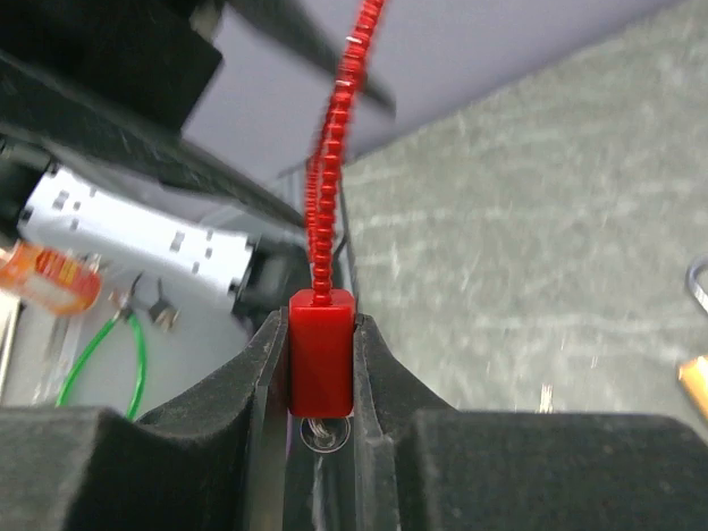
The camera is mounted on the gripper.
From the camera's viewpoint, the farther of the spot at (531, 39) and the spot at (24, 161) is the spot at (531, 39).
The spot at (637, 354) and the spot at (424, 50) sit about 16.9 inches from each other.
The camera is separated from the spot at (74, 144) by 5.6 inches.
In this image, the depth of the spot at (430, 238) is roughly 22.5 inches.
